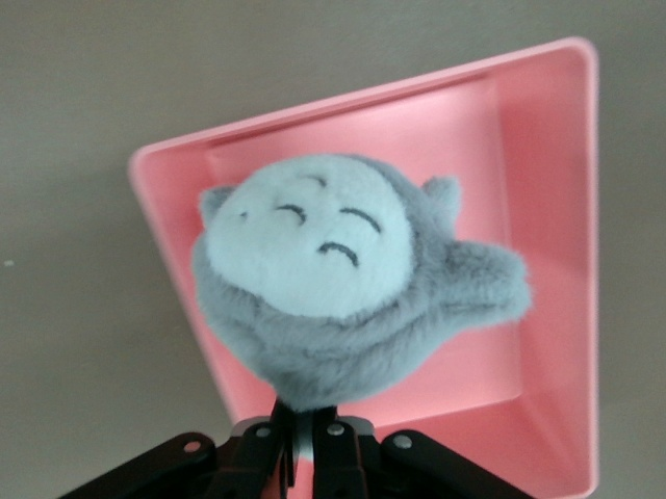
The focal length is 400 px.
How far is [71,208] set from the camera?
31.7cm

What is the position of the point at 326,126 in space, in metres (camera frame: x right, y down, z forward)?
(-0.007, -0.092, 0.297)

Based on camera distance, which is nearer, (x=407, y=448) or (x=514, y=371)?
(x=407, y=448)

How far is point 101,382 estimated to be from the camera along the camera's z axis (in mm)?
376

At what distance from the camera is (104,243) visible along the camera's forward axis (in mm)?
328

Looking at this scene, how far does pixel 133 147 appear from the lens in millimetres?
301

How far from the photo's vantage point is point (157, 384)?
1.238 ft

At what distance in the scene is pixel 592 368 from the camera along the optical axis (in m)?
0.264

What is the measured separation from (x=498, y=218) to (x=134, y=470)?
30.1 centimetres

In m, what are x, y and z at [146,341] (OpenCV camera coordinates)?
(-0.171, 0.082, 0.361)

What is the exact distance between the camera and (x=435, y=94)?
29.0 centimetres

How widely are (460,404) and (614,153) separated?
0.259 metres

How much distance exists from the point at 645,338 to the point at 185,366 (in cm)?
42.6

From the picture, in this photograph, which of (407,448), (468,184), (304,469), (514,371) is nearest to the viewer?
(407,448)

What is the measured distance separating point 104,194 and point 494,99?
0.305 metres

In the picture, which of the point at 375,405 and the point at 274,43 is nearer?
the point at 274,43

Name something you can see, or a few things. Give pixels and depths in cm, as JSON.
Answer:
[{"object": "grey plush", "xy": [349, 276], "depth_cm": 10.6}]

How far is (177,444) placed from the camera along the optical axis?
0.358 feet
